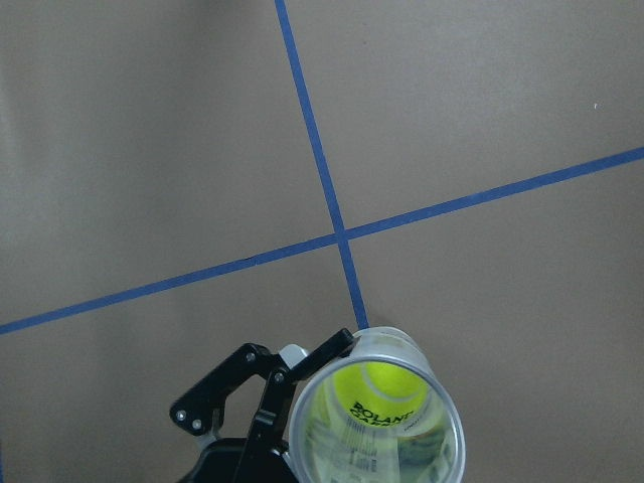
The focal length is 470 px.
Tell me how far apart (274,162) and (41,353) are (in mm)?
320

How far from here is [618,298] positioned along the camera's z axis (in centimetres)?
38.6

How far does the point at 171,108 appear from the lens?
50.5 centimetres

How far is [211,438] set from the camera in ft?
0.873

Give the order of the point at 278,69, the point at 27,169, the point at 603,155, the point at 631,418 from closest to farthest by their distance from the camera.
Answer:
1. the point at 631,418
2. the point at 603,155
3. the point at 278,69
4. the point at 27,169

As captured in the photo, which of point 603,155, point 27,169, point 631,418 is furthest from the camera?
point 27,169

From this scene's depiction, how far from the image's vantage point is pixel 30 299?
0.507 m

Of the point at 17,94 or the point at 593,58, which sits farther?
the point at 17,94

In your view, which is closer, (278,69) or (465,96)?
(465,96)

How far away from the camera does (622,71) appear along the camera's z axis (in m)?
0.412

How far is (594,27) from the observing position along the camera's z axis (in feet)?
1.388

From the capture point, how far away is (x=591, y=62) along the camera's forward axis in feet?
1.375

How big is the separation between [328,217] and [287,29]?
208 millimetres

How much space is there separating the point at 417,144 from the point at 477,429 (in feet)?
0.848

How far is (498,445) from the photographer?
387mm

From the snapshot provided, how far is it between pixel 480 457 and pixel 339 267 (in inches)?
7.90

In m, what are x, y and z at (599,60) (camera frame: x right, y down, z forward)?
(0.251, -0.162, 0.418)

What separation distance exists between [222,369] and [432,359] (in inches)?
8.17

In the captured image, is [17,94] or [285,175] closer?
[285,175]

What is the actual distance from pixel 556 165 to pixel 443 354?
0.195 m

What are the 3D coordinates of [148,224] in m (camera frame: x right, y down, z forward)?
(-0.181, -0.017, 0.490)

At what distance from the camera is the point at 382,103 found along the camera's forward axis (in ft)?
1.496

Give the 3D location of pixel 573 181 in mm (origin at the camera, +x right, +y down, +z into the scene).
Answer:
(221, -52, 408)
